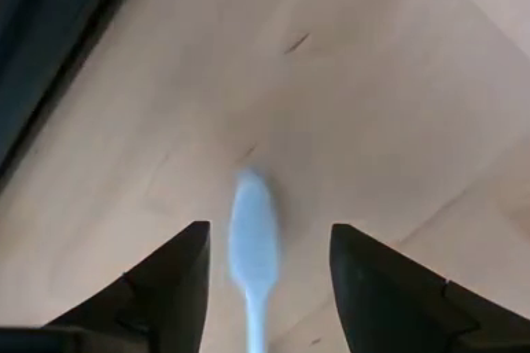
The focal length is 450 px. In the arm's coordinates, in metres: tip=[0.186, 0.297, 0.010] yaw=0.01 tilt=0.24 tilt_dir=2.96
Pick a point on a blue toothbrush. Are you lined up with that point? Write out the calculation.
Blue toothbrush: pixel (253, 272)
Spot straight below the gripper: (277, 216)
Error right in the image ≈ -0.006 m
Error up in the image ≈ -0.018 m
Image right, in the arm's axes = (cos(yaw), sin(yaw)) = (cos(0.01), sin(0.01)) = (1.000, 0.010)
Image up, in the arm's axes = (-sin(yaw), cos(yaw)) = (-0.010, 1.000)
Move = error right × image right + error up × image up = -0.006 × (1.000, 0.010) + (-0.018) × (-0.010, 1.000) = (-0.006, -0.018) m
Target = tip + move = (0.186, 0.297) + (-0.006, -0.018) = (0.180, 0.279) m
Distance to move = √((-0.006)² + (-0.018)²) = 0.019 m
Lined up (within 0.02 m)? 0.019 < 0.02, so yes
